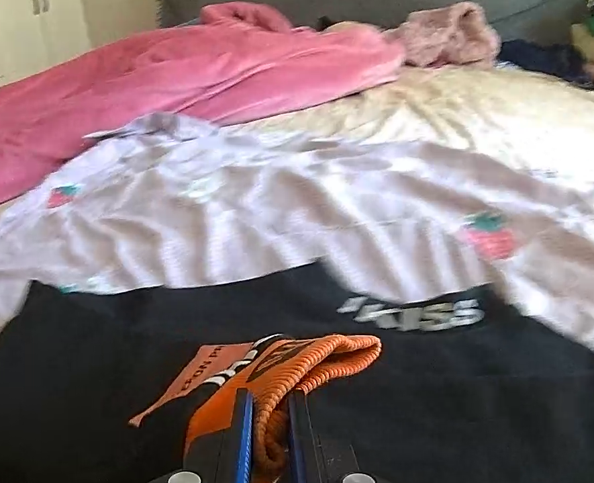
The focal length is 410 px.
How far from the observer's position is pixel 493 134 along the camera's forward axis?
66.4 cm

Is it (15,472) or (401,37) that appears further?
(401,37)

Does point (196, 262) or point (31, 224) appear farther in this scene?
point (31, 224)

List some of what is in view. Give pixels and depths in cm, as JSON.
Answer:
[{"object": "lilac bed sheet", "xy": [274, 215], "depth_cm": 39.6}, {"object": "black sweatshirt", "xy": [441, 397], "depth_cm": 21.1}]

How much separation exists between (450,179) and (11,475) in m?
0.478

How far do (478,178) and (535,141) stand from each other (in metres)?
0.318

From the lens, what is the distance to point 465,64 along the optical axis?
1.341 metres

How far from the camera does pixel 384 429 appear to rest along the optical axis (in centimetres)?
19.7

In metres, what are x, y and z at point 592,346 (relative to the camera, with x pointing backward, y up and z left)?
(-0.225, -0.063, -0.207)

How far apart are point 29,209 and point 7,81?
2.029 metres

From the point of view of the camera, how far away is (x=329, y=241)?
1.184ft

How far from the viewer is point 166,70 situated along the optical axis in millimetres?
781

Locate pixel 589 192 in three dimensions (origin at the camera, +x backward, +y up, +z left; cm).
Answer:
(-41.8, 7.5, -36.3)

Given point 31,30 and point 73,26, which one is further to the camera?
point 73,26

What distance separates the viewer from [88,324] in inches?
8.67

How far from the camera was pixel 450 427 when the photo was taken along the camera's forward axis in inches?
7.63

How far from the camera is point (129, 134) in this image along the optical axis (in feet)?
2.290

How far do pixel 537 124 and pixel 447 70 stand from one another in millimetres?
595
